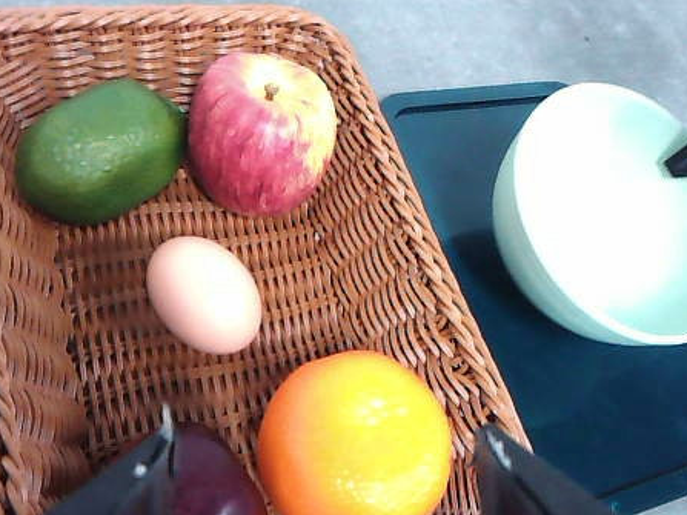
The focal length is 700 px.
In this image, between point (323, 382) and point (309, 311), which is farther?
point (309, 311)

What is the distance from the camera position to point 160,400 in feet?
1.002

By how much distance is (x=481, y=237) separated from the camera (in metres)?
0.415

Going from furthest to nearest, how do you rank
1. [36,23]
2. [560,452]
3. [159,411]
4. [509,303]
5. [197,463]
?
[509,303] → [560,452] → [36,23] → [159,411] → [197,463]

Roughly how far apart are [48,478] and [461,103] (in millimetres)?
334

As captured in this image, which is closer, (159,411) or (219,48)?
(159,411)

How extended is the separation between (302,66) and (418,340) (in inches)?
5.71

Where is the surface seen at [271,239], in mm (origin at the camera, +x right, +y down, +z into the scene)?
(-38, -10, 364)

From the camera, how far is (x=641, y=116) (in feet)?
1.292

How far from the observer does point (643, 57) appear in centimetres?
55.1

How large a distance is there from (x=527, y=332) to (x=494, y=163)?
11.8 centimetres

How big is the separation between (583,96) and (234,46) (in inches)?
7.41

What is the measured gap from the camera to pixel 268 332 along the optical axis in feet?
1.103

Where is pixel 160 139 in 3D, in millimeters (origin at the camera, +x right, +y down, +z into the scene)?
(-84, -54, 321)

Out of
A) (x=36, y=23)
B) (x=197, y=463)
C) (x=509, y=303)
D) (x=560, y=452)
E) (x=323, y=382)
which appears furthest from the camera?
(x=509, y=303)

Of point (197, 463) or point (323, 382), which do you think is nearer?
point (197, 463)

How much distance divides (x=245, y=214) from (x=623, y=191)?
0.225 meters

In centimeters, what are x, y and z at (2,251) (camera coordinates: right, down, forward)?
(-13.6, -0.2, 27.8)

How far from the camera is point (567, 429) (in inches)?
14.38

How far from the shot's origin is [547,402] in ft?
1.215

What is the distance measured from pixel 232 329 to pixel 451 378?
0.097 meters

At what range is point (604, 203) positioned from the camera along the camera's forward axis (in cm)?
42.0

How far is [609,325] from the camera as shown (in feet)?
1.076
